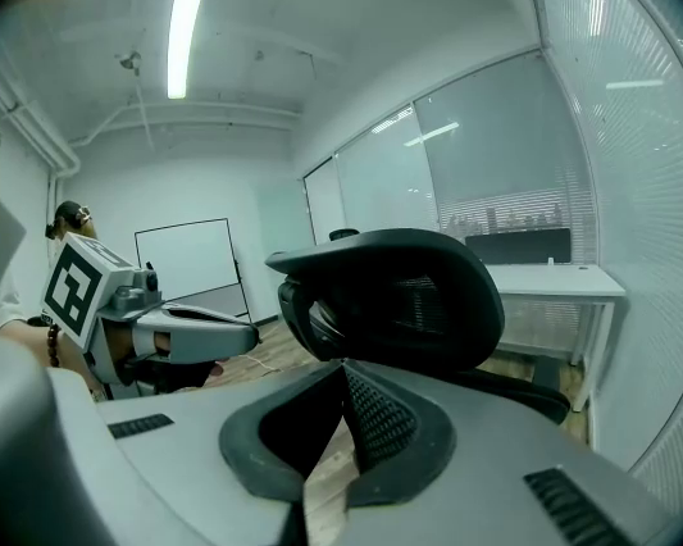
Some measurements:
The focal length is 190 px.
I need to know which is nearer the camera, the spot at pixel (237, 415) or the spot at pixel (474, 181). Answer: The spot at pixel (237, 415).
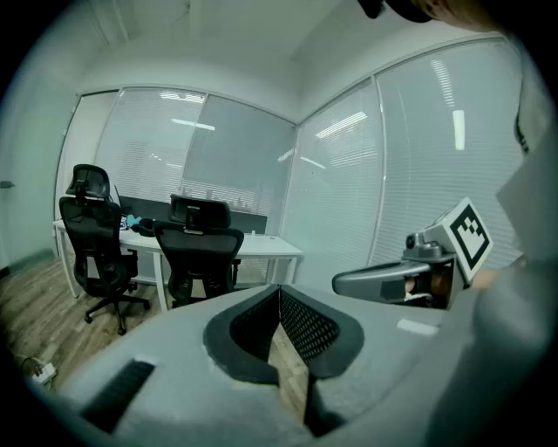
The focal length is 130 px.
I need to know which is nearer the camera, the spot at pixel (189, 131) or the spot at pixel (369, 244). Answer: The spot at pixel (369, 244).
